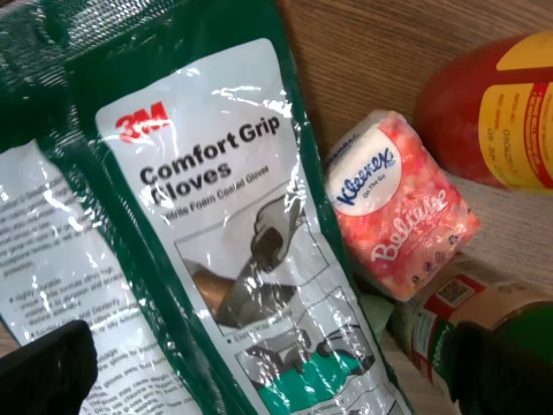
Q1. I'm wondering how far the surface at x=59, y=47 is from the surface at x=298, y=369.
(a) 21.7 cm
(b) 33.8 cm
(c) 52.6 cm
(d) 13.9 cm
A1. (d) 13.9 cm

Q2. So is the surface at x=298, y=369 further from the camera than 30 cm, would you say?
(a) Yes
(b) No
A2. (b) No

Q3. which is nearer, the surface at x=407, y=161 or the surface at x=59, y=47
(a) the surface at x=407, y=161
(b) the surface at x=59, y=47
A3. (b) the surface at x=59, y=47

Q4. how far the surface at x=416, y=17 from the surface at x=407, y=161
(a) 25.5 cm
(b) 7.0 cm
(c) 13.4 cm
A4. (b) 7.0 cm

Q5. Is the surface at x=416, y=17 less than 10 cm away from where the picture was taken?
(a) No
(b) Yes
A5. (a) No

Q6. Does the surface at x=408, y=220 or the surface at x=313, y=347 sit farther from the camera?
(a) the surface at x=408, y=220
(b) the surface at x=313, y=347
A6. (a) the surface at x=408, y=220

